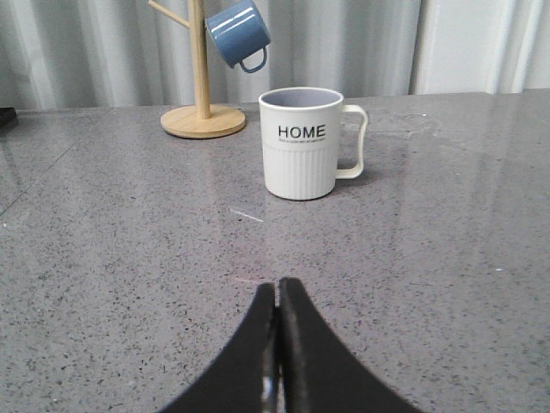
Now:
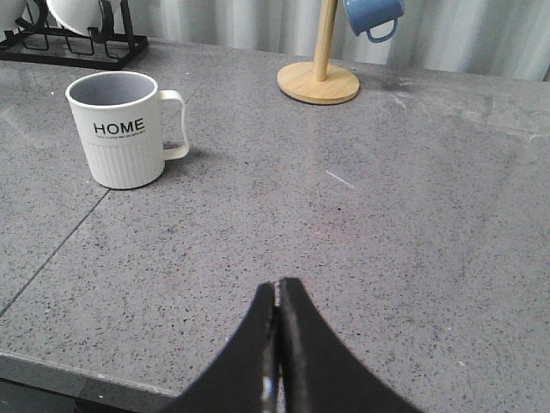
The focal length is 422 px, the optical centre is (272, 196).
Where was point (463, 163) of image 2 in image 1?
[354, 163]
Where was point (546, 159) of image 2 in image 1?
[426, 148]
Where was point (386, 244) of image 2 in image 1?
[293, 241]
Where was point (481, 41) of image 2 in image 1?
[348, 70]
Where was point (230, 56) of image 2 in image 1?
[110, 113]
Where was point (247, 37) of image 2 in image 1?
[126, 96]
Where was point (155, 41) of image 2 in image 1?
[25, 112]
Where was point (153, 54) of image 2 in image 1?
[23, 123]
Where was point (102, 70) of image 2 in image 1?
out of view
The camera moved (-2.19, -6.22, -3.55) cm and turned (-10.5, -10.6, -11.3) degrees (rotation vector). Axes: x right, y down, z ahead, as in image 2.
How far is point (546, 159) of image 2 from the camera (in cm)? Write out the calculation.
Same point in image 1: (426, 148)
Lens distortion: small
Without the rotation = (426, 148) rotated by (10.5, 10.6, 11.3) degrees = (545, 103)
Shift in y = 103 - 159 = -56 px
Pixels from centre = 103 - 196 = -93 px
Depth = (focal length * move down - pixels from centre * move ahead) / shift = (422 * (-6.22) - (-93) * (-3.55)) / (-56) = (-2624.84 - 330.15) / (-56) = -2954.99 / (-56) = 52.8 cm
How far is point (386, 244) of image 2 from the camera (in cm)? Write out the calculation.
Same point in image 1: (293, 241)
Lens distortion: small
Without the rotation = (293, 241) rotated by (10.5, 10.6, 11.3) degrees = (371, 175)
Shift in y = 175 - 244 = -69 px
Pixels from centre = 175 - 196 = -21 px
Depth = (focal length * move down - pixels from centre * move ahead) / shift = (422 * (-6.22) - (-21) * (-3.55)) / (-69) = (-2624.84 - 74.55) / (-69) = -2699.39 / (-69) = 39.1 cm
